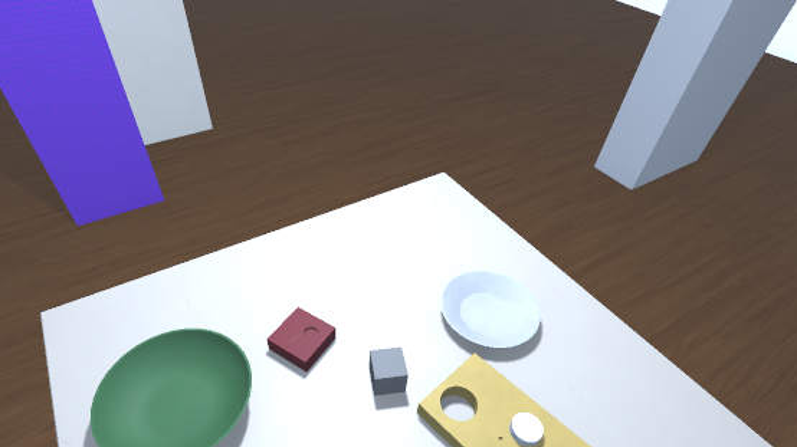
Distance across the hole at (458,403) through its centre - 4 cm
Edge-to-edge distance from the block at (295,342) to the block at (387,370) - 6 cm
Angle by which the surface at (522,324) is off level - 31°
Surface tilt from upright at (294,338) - 90°
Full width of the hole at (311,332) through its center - 2 cm
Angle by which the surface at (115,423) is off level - 41°
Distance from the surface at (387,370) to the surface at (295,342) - 13 cm
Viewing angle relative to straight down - 49°
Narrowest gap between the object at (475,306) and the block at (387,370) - 9 cm
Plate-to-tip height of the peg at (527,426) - 1 cm
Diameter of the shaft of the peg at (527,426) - 3 cm
